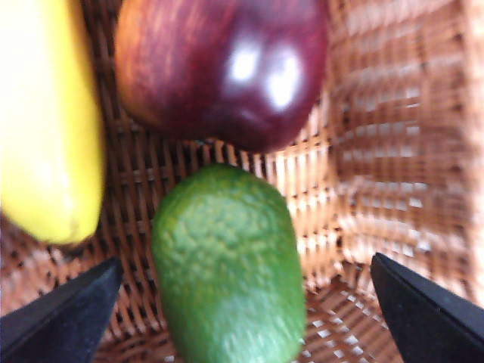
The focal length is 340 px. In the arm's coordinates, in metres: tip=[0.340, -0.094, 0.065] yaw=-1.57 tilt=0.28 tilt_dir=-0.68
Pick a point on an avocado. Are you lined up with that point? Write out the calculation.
Avocado: pixel (226, 265)
Going straight down, the gripper lands at: (250, 264)
Offset right in the image ≈ -0.011 m
Offset up in the image ≈ 0.009 m
Image right, in the arm's axes = (cos(yaw), sin(yaw)) = (cos(-1.57), sin(-1.57)) = (0.001, -1.000)
Image up, in the arm's axes = (-sin(yaw), cos(yaw)) = (1.000, 0.001)
Move = offset right × image right + offset up × image up = -0.011 × (0.001, -1.000) + 0.009 × (1.000, 0.001) = (0.009, 0.011) m
Target = tip + move = (0.340, -0.094) + (0.009, 0.011) = (0.349, -0.083) m
Distance to move = √(0.009² + 0.011²) = 0.014 m
Lined up (within 0.02 m)? 0.014 < 0.02, so yes
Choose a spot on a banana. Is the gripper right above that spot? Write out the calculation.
Banana: pixel (45, 120)
Going straight down, the gripper lands at: (250, 264)
Offset right in the image ≈ -0.062 m
Offset up in the image ≈ 0.051 m
Image right, in the arm's axes = (cos(yaw), sin(yaw)) = (cos(-1.57), sin(-1.57)) = (0.001, -1.000)
Image up, in the arm's axes = (-sin(yaw), cos(yaw)) = (1.000, 0.001)
Move = offset right × image right + offset up × image up = -0.062 × (0.001, -1.000) + 0.051 × (1.000, 0.001) = (0.051, 0.062) m
Target = tip + move = (0.340, -0.094) + (0.051, 0.062) = (0.391, -0.032) m
Distance to move = √(0.051² + 0.062²) = 0.080 m
Lined up (within 0.02 m)? 0.080 ≥ 0.02, so no
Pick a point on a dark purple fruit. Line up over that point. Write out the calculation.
Dark purple fruit: pixel (226, 68)
Going straight down, the gripper lands at: (250, 264)
Offset right in the image ≈ -0.011 m
Offset up in the image ≈ 0.064 m
Image right, in the arm's axes = (cos(yaw), sin(yaw)) = (cos(-1.57), sin(-1.57)) = (0.001, -1.000)
Image up, in the arm's axes = (-sin(yaw), cos(yaw)) = (1.000, 0.001)
Move = offset right × image right + offset up × image up = -0.011 × (0.001, -1.000) + 0.064 × (1.000, 0.001) = (0.064, 0.011) m
Target = tip + move = (0.340, -0.094) + (0.064, 0.011) = (0.404, -0.083) m
Distance to move = √(0.064² + 0.011²) = 0.065 m
Lined up already (within 0.02 m)? 0.065 ≥ 0.02, so no
